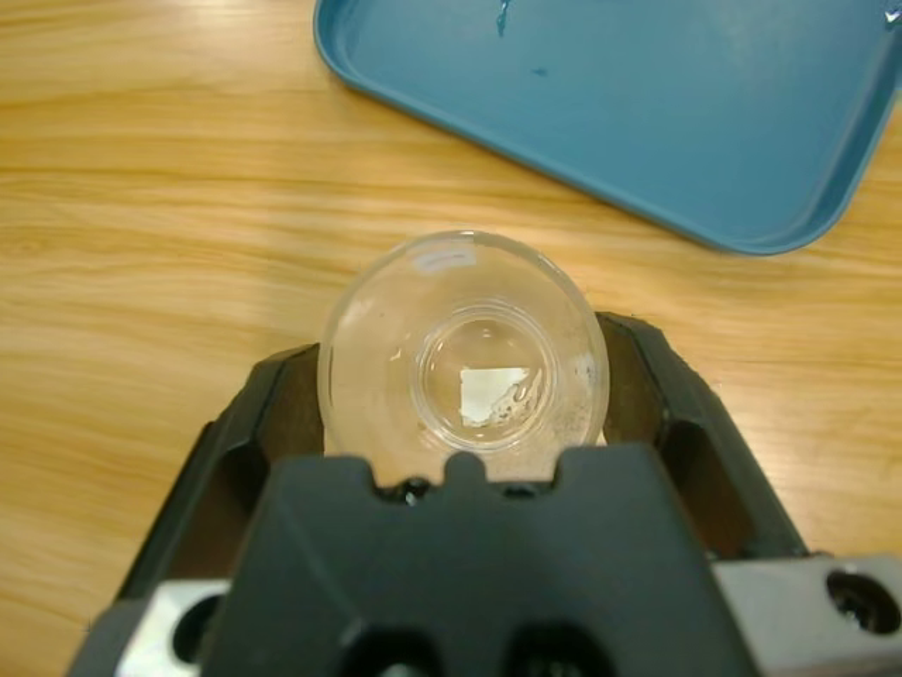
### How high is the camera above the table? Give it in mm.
184 millimeters

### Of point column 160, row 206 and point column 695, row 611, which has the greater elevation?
point column 695, row 611

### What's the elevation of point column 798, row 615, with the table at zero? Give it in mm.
138 millimeters

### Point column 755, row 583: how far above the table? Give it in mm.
135 millimeters

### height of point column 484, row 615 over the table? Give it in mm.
144 millimeters

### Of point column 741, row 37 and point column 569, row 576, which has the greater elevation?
point column 569, row 576

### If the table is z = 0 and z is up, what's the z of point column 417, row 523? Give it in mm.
138 millimeters

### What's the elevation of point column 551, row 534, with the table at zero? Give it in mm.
136 millimeters

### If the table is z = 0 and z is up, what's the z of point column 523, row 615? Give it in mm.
143 millimeters

